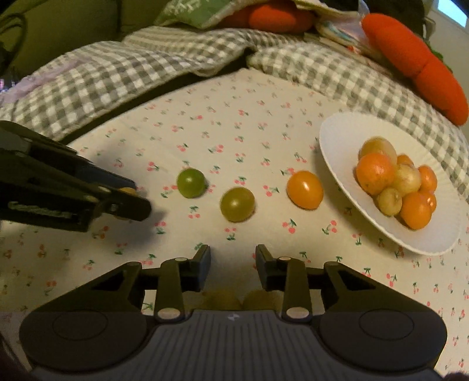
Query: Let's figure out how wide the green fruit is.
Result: about 2.7 centimetres
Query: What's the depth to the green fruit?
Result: about 19.0 centimetres
